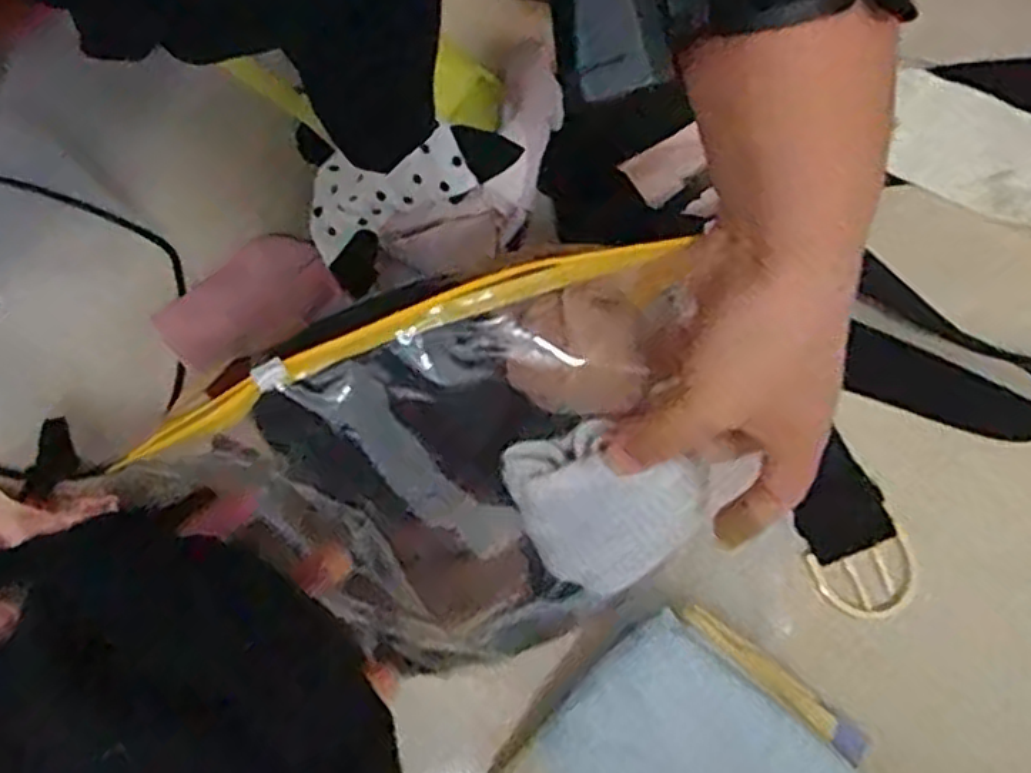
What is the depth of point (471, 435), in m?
0.32
